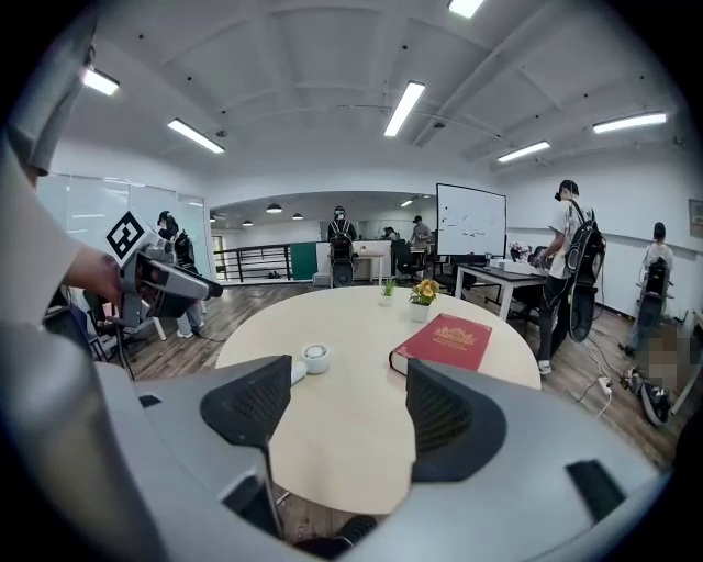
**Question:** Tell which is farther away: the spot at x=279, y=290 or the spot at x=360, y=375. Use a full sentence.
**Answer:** Of the spot at x=279, y=290 and the spot at x=360, y=375, the more distant from the viewpoint is the spot at x=279, y=290.

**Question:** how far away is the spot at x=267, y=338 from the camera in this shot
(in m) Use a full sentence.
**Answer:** Seen from the camera, the spot at x=267, y=338 lies at a depth of 0.48 metres.

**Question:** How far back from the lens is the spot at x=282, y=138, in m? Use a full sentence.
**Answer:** The spot at x=282, y=138 is at a depth of 2.97 metres.

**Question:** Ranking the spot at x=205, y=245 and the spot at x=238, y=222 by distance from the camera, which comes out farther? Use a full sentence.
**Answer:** Depth comparison of the spot at x=205, y=245 and the spot at x=238, y=222: the farther is the spot at x=238, y=222.

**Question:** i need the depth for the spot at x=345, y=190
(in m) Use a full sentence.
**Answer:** The z-distance from the camera to the spot at x=345, y=190 is 3.47 metres.

